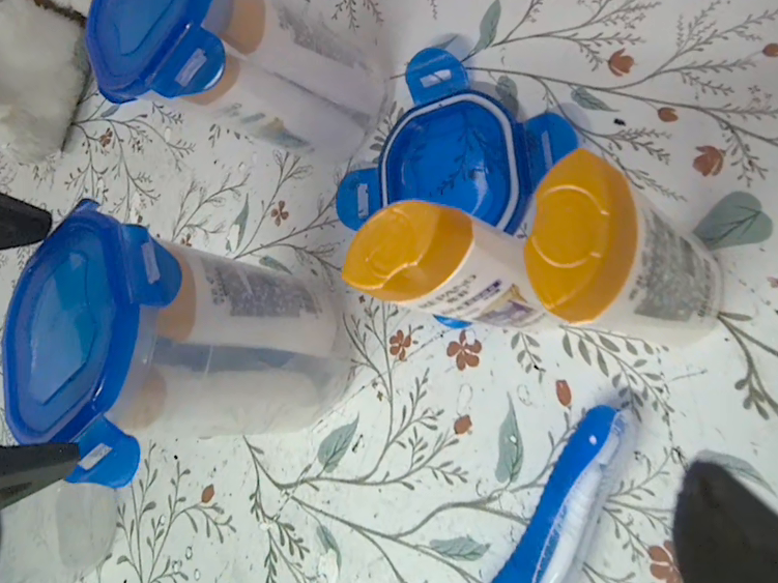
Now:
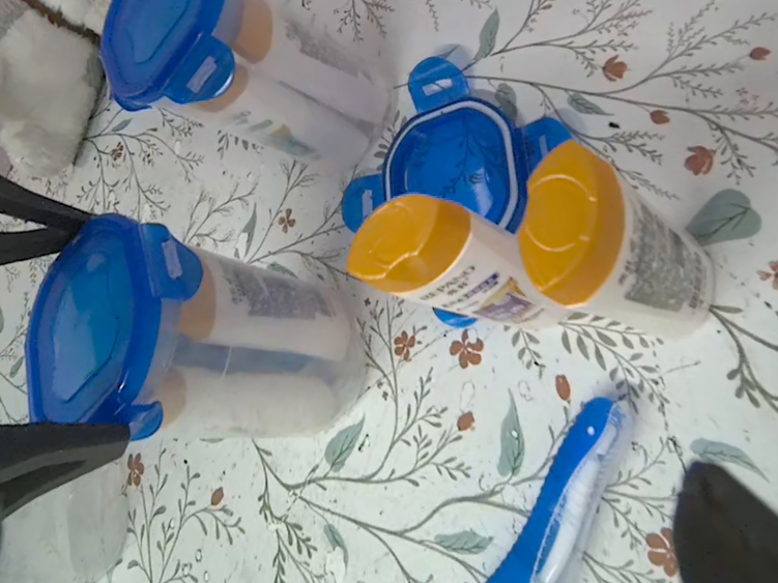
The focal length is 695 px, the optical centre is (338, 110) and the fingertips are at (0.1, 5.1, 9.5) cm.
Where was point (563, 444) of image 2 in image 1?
[563, 452]
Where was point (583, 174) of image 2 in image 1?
[595, 185]
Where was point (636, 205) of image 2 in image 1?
[647, 214]
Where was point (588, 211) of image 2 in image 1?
[600, 225]
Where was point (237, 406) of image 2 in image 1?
[222, 406]
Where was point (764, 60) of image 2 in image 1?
[777, 57]
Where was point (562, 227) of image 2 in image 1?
[571, 242]
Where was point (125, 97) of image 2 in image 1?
[111, 90]
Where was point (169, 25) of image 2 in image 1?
[157, 14]
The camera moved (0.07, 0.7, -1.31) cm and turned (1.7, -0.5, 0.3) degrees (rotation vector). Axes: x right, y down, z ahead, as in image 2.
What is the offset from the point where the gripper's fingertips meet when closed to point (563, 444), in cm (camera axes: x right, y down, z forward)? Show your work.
Match in image 1: (563, 452)
Lens distortion: small
Corrected for the turn = (563, 452) rotated by (-1.7, 0.5, -0.3) degrees = (575, 478)
Parallax in y = 478 - 444 = 34 px
Pixels from centre = 478 - 110 = 368 px
Depth = (focal length * move down - pixels from centre * move ahead) / parallax = (695 * 0.7 - 368 * (-1.31)) / 34 = (486.5 - (-482.08)) / 34 = 968.58 / 34 = 28.5 cm
Right of the camera ≈ 9.2 cm
Down from the camera ≈ 12.8 cm
From the fingertips = (right, down, depth) - fingertips = (9.2, 12.8, 28.5) - (0.1, 5.1, 9.5) = (9.1, 7.7, 19.0) cm
Between the fingers? no
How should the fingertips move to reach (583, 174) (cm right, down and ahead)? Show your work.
Match in image 1: (595, 185)
Lens distortion: small
Corrected for the turn = (595, 185) rotated by (-1.7, 0.5, -0.3) degrees = (603, 205)
Parallax in y = 205 - 174 = 31 px
Pixels from centre = 205 - 110 = 95 px
Depth = (focal length * move down - pixels from centre * move ahead) / parallax = (695 * 0.7 - 95 * (-1.31)) / 31 = (486.5 - (-124.45)) / 31 = 610.95 / 31 = 19.7 cm
Right of the camera = (x - centre x) * depth / focal length = (583 - 338) * 19.7 / 695 = 6.9 cm
Down from the camera = (y - centre y) * depth / focal length = (174 - 110) * 19.7 / 695 = 1.8 cm
From the fingertips = (right, down, depth) - fingertips = (6.9, 1.8, 19.7) - (0.1, 5.1, 9.5) = (6.8, -3.3, 10.2) cm
Between the fingers? no
